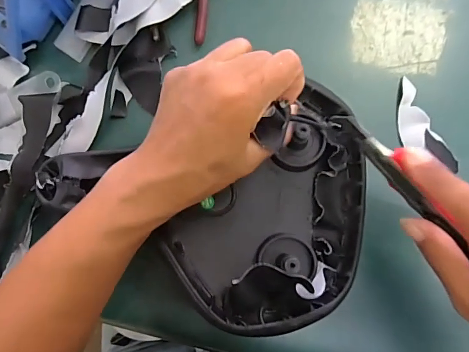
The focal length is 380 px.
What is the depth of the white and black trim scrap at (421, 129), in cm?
31.1
